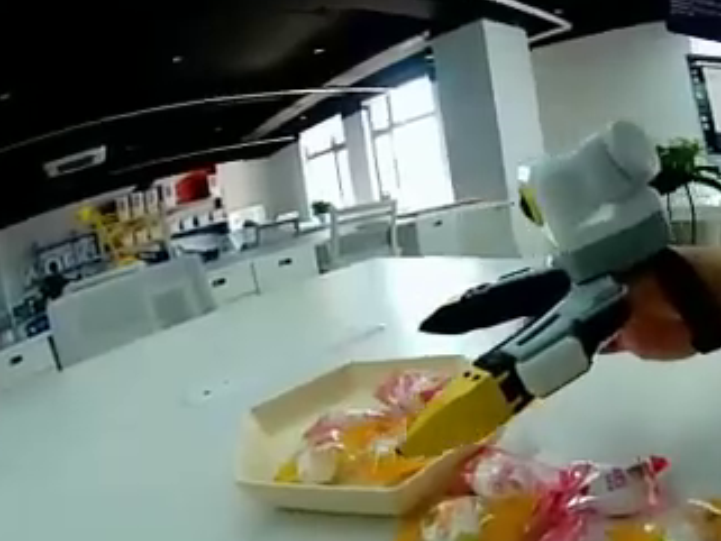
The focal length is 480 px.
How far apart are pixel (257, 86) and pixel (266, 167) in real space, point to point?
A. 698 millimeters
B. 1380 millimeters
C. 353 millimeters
B. 1380 millimeters
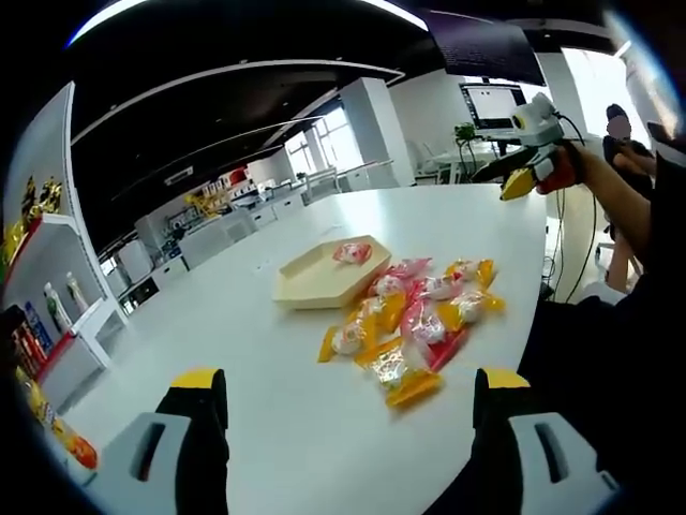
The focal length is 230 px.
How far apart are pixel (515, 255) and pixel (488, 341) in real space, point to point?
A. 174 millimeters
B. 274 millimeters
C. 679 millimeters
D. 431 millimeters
A. 174 millimeters
